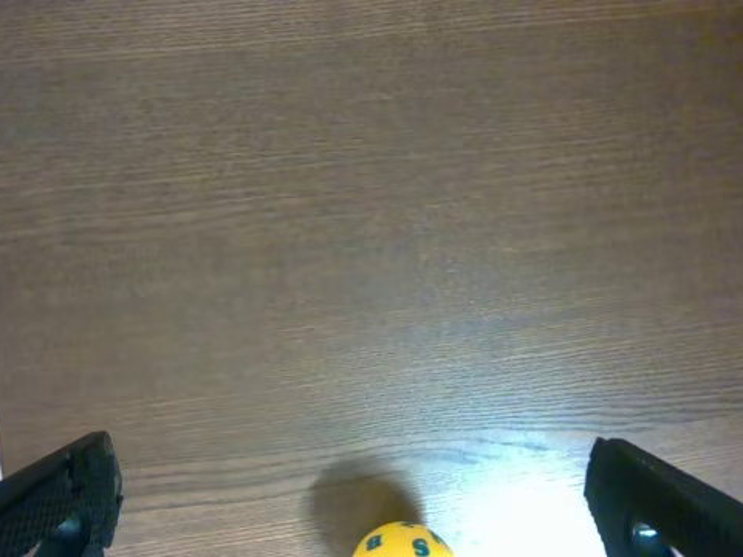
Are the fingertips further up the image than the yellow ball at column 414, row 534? yes
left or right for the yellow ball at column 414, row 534 right
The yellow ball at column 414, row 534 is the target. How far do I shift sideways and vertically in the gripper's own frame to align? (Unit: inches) 1 to the right; 7 down
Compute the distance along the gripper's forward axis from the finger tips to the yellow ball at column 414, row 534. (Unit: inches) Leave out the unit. 5
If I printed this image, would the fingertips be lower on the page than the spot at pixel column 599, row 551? no
